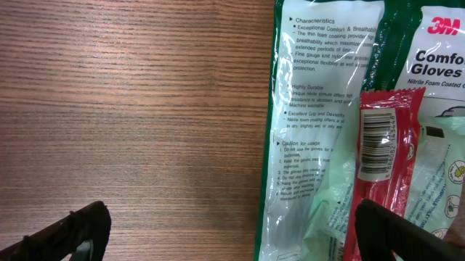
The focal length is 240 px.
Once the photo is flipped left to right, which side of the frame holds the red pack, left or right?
Left.
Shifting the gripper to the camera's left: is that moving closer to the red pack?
No.
